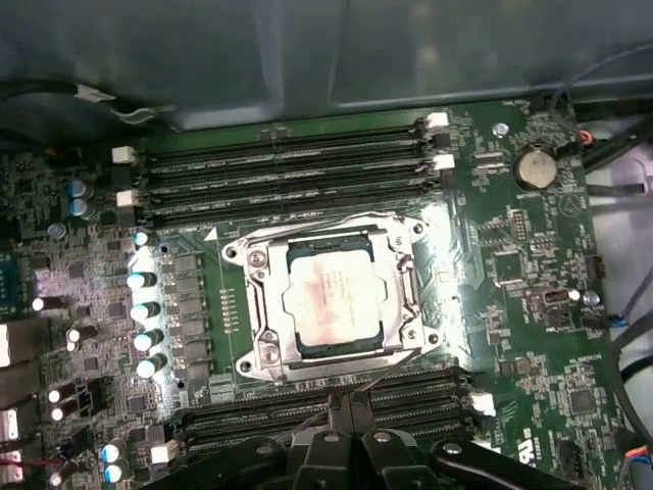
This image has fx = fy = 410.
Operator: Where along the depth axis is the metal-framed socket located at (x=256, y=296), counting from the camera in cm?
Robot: Somewhere near 19.8 cm.
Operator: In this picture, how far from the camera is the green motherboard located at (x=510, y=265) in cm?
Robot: The depth is 21.2 cm.
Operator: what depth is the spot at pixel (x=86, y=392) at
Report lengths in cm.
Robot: About 18.4 cm from the camera.
